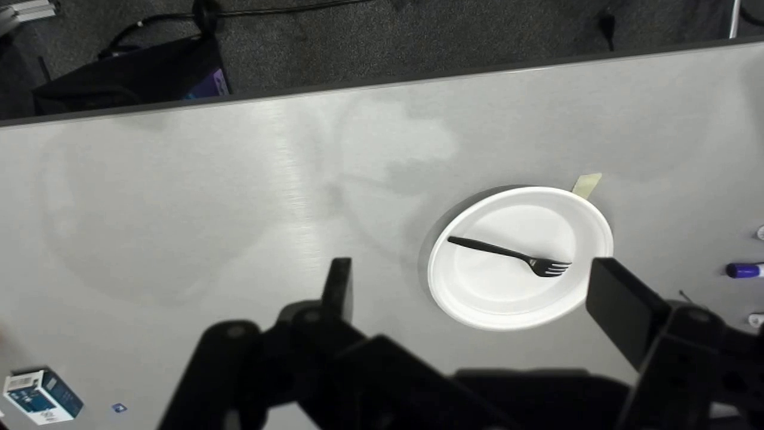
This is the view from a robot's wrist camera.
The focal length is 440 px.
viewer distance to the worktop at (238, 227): 53.4 cm
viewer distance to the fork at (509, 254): 53.9 cm
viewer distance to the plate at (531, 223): 53.0 cm
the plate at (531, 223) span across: 22.5 cm
